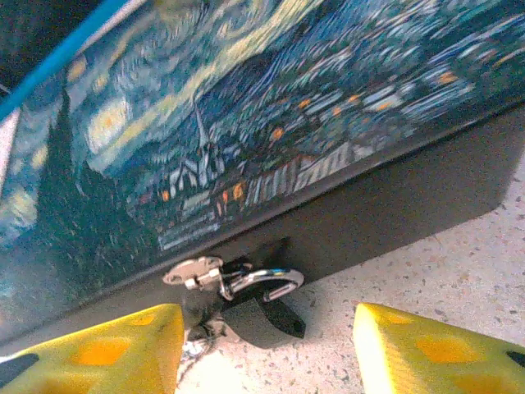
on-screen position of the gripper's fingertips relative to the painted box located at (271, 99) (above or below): Below
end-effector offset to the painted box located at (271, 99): Right 0.001 meters, up 0.054 meters, forward 0.050 meters
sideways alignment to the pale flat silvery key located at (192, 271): Left 0.026 meters
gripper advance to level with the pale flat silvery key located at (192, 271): 0.021 meters
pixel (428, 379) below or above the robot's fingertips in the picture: Below
